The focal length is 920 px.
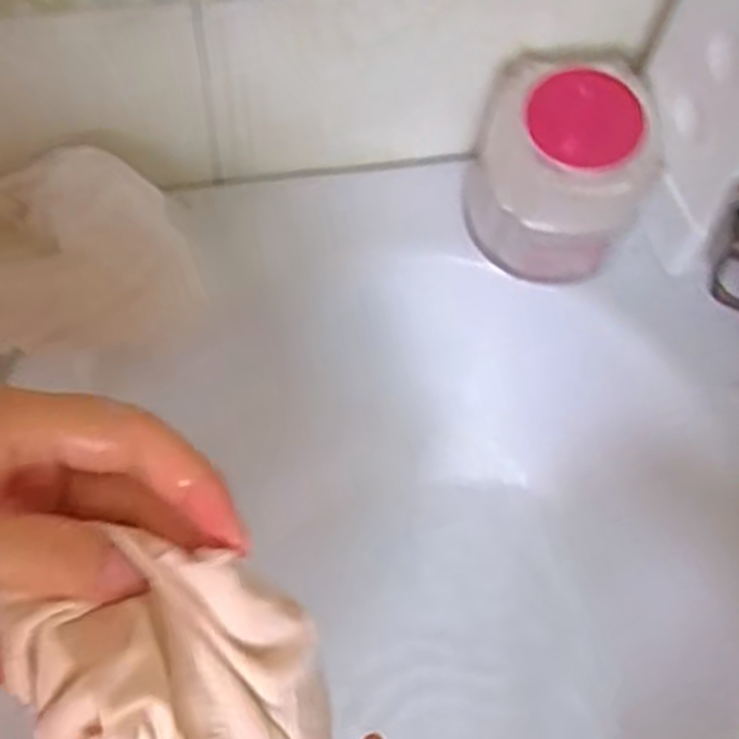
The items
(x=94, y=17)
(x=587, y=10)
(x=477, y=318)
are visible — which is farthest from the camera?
(x=477, y=318)

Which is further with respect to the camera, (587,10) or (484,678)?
(484,678)

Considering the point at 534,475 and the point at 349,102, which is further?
the point at 534,475

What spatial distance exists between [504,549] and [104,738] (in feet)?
1.048

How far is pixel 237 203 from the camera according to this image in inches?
17.57

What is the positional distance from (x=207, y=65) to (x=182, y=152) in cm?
5.2

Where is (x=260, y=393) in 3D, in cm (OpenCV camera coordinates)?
(-5.7, 1.3, 48.4)

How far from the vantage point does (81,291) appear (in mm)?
363

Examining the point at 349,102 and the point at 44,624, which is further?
the point at 349,102

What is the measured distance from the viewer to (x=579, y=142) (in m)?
0.375

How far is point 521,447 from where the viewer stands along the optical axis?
0.491 metres

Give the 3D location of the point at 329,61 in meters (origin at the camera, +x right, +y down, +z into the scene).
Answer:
(-0.016, -0.126, 0.387)

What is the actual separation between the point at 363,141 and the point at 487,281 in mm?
89

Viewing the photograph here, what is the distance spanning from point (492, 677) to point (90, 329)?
0.283 meters

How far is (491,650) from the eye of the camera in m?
0.495

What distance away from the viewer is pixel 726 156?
1.172 ft

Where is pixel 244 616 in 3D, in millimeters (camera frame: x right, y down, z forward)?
(-35, 69, 251)

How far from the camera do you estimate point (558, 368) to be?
471 millimetres

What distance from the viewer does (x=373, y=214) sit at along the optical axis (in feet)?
1.486

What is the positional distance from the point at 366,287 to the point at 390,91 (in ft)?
0.317

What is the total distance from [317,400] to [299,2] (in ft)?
0.669

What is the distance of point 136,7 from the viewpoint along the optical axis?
0.345 meters

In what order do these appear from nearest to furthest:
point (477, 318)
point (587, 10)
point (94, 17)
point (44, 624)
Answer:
1. point (44, 624)
2. point (94, 17)
3. point (587, 10)
4. point (477, 318)
